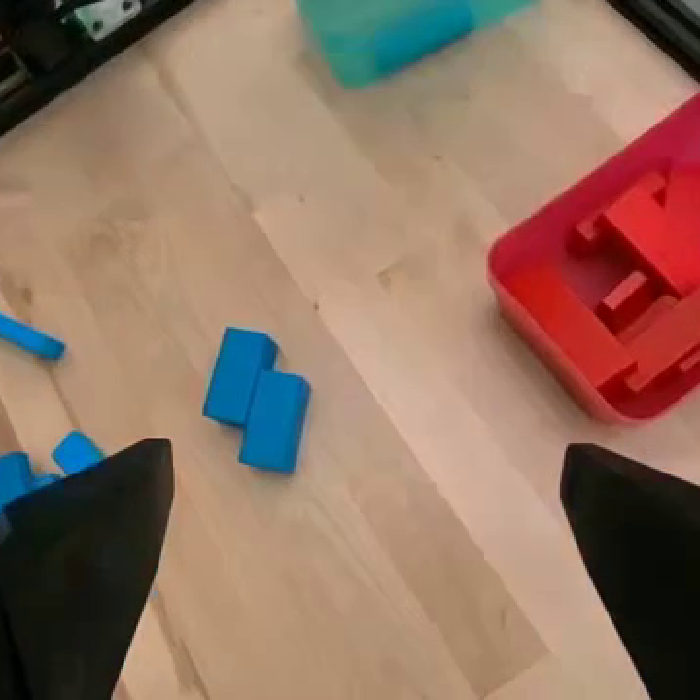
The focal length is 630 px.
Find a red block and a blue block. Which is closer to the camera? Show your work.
Red block: pixel (592, 349), depth ~ 34.2 cm
Blue block: pixel (280, 399), depth ~ 39.9 cm
Comparison: 34.2 < 39.9
Closer: red block
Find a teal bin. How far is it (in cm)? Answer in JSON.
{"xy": [376, 35], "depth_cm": 44.5}
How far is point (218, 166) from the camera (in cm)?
48.9
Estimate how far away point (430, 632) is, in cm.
36.8
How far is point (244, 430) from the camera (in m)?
0.425
